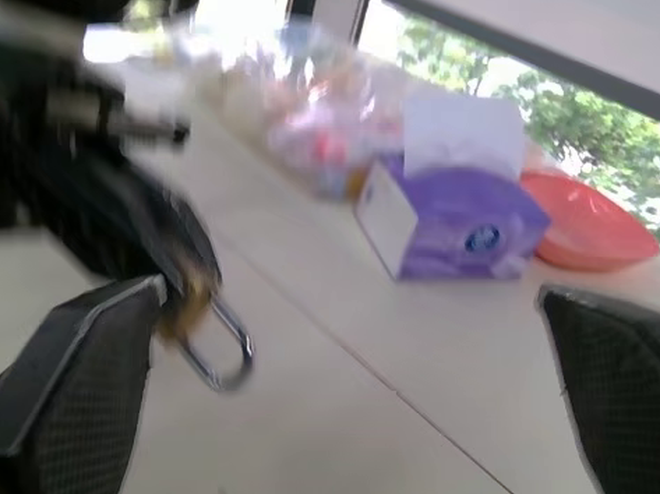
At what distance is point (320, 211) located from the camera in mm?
478

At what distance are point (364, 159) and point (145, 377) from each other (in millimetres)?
405

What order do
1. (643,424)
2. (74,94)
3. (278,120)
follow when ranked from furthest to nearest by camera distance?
(278,120), (74,94), (643,424)

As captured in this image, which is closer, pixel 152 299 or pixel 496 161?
pixel 152 299

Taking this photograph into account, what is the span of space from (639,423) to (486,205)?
0.388 metres

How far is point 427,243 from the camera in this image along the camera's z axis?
43.0 centimetres

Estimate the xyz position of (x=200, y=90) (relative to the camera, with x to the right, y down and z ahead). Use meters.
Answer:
(-0.139, -0.167, 0.590)

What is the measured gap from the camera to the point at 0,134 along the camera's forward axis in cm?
14.6

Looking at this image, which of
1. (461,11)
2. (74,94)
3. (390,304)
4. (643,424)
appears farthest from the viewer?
(461,11)

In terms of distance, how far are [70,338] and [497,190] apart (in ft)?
1.454

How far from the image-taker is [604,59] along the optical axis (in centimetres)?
74.4

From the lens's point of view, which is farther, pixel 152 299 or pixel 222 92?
pixel 222 92

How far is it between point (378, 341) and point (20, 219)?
0.816ft

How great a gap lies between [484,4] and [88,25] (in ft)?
2.494

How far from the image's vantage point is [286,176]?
50.8 centimetres

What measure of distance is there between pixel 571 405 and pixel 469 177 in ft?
1.308

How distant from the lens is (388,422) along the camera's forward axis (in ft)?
1.006

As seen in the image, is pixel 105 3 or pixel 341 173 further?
pixel 341 173

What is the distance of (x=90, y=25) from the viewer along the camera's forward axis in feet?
0.529

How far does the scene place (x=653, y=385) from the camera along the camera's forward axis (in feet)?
0.233

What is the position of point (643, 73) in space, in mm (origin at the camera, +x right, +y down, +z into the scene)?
(395, -218, 723)

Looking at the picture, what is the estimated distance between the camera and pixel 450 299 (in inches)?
16.58

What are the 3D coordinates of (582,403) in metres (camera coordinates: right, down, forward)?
(0.040, 0.025, 0.089)
